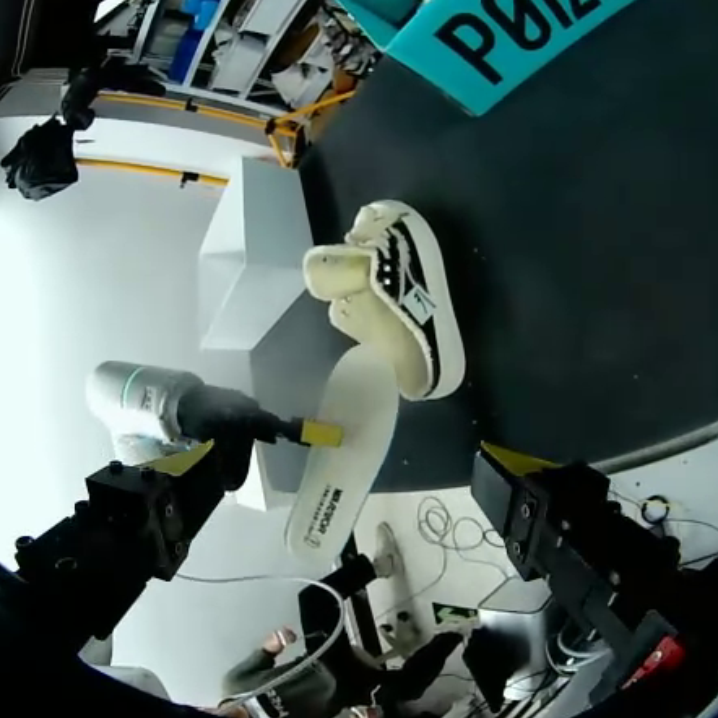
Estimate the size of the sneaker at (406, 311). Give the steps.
True size ≈ 20.9 cm
Edge pixels: (350, 231), (459, 385)
Apparent size = √((459 − 350)² + (385 − 231)²) = 189 px
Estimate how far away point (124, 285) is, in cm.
153.9
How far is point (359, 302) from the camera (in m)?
0.387
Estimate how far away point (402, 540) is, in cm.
141.0
